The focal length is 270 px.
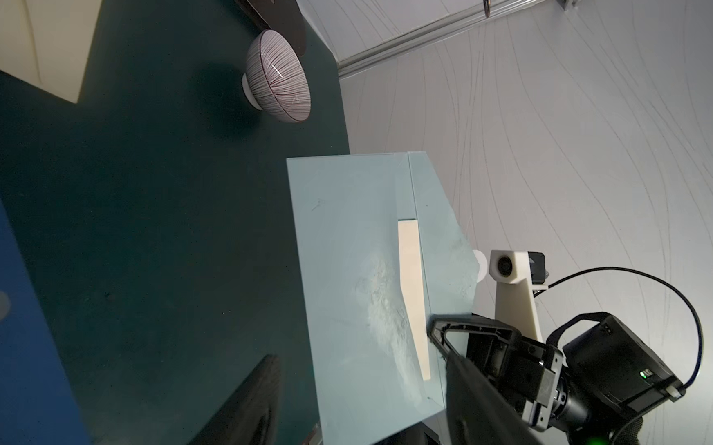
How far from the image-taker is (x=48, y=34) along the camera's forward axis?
0.192m

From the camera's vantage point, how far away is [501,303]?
0.269 m

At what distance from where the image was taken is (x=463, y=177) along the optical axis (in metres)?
0.649

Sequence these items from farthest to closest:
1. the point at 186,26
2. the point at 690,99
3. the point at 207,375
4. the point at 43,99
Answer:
1. the point at 690,99
2. the point at 186,26
3. the point at 207,375
4. the point at 43,99

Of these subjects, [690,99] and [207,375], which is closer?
[207,375]

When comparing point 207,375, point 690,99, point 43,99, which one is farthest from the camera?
point 690,99

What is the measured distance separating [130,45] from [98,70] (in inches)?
1.68

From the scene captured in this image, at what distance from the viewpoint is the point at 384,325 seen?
20.8 centimetres

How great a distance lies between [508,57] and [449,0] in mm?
185

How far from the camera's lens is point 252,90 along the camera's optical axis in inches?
13.68

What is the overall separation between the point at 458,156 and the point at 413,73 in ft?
0.798

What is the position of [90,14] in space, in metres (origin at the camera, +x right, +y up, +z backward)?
(-0.208, 0.153, -0.217)

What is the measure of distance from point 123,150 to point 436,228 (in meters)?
0.260

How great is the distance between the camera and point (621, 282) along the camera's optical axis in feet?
1.739

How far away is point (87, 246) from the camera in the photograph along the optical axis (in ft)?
0.641

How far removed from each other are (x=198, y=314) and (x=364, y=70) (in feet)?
2.339

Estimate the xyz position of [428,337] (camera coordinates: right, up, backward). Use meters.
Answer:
(0.059, -0.087, -0.222)

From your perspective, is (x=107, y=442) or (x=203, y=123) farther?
(x=203, y=123)

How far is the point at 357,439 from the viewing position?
0.197 meters

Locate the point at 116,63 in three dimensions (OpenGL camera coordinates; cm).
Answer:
(-19.7, 12.3, -23.0)

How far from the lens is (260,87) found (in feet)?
1.108

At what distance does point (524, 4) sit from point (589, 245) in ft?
1.735
